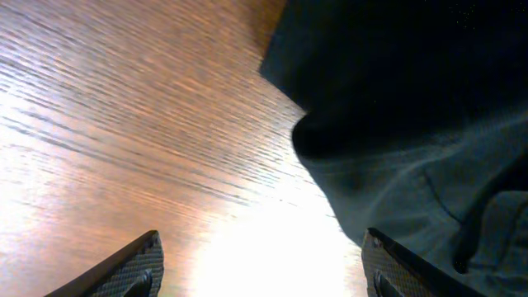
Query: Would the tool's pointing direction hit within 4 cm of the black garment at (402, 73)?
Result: No
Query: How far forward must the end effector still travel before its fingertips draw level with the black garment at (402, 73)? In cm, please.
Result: 2.6
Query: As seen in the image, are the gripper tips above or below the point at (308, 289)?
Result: Above
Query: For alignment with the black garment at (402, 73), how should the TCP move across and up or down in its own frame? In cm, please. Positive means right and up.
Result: (4.9, 5.5)
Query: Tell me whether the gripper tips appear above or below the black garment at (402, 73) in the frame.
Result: Below
